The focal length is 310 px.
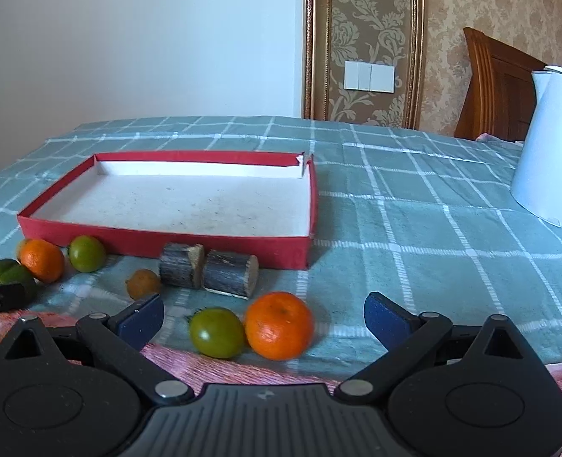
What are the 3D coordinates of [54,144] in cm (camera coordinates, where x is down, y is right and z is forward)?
(-19.3, -52.5, 57.5)

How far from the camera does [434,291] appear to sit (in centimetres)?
24.1

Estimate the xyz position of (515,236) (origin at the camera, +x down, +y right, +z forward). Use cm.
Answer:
(1.2, 29.4, 31.4)

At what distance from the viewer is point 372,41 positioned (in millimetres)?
803

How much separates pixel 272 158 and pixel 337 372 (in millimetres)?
287

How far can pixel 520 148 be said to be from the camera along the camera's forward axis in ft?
2.998

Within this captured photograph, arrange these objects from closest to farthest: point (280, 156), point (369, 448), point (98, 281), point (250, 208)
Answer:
point (369, 448) < point (98, 281) < point (250, 208) < point (280, 156)

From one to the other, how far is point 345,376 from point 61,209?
0.363 meters

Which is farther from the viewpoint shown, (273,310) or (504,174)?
(504,174)

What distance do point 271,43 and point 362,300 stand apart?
2.860ft

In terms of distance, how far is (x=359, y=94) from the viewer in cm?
88.6

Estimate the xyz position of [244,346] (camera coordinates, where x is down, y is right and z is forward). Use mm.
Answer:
(76, -23, 193)

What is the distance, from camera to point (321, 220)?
0.330 m

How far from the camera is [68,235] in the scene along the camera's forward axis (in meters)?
0.251

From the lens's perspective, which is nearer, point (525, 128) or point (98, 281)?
point (98, 281)

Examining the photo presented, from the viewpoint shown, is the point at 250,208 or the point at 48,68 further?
the point at 48,68

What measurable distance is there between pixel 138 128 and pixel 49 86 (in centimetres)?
50.8

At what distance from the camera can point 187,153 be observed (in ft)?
1.314

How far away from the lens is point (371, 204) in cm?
36.1

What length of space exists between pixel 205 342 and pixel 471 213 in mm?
356

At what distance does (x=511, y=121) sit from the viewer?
938 mm

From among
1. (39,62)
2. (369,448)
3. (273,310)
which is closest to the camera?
(369,448)
